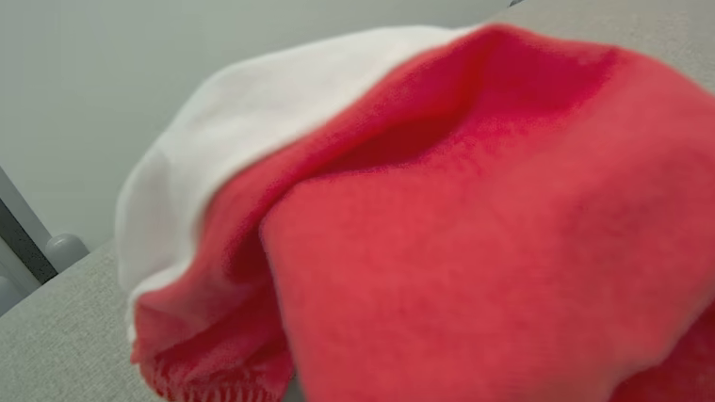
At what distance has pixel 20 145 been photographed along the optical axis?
504 millimetres

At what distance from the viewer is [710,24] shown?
346 mm

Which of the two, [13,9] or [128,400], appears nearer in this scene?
[128,400]

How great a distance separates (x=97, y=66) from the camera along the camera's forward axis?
0.536 metres

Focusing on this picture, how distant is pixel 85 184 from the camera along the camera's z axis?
0.564 meters

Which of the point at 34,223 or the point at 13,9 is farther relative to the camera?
the point at 34,223

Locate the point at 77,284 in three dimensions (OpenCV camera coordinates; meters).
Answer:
(-0.165, 0.049, 0.274)

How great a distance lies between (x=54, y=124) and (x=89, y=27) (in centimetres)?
11.3

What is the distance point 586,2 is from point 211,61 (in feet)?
1.499

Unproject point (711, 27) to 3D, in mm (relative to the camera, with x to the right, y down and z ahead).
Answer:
(272, -134, 340)

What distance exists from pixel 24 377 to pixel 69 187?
0.389 m

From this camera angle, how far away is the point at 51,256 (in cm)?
55.1

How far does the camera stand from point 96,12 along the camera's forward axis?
518 millimetres

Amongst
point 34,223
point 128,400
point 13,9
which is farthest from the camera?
point 34,223

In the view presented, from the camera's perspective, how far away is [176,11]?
0.577 meters

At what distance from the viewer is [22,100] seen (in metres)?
0.494

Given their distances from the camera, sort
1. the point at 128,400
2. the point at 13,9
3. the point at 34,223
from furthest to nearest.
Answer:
the point at 34,223 → the point at 13,9 → the point at 128,400

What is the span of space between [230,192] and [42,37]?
539 mm

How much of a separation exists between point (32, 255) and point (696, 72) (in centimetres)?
66.5

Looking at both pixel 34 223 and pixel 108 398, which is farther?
pixel 34 223

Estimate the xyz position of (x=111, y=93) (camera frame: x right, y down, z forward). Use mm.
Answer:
(-286, -124, 554)

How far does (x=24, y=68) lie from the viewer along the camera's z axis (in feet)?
1.602

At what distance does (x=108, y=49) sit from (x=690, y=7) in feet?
1.933
